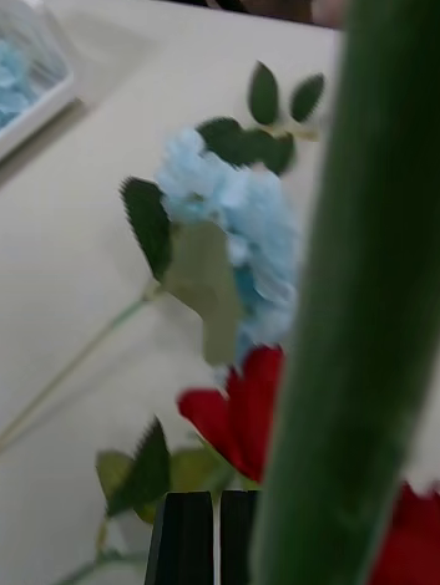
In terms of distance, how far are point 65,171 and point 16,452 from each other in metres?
0.30

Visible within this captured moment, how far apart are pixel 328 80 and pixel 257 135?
90 millimetres

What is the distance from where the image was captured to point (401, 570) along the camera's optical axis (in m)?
0.20

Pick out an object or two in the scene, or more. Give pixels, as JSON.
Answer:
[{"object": "blurred green stem", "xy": [388, 274]}]

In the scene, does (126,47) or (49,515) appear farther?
(126,47)

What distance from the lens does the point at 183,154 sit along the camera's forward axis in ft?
1.05

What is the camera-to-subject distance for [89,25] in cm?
69.2

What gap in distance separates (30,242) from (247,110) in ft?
0.82

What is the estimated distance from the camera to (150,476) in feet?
0.83

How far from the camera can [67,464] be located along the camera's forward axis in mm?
340

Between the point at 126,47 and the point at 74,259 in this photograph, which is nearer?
the point at 74,259

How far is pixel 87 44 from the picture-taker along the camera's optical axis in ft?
2.17

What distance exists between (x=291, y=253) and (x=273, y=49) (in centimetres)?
30.0

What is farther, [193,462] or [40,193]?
[40,193]

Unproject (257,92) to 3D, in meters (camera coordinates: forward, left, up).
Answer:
(0.433, -0.034, 0.181)

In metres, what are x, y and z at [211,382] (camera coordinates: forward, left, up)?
(0.333, 0.006, -0.060)

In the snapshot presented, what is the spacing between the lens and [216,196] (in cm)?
29.5

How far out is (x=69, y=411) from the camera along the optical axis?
0.36m
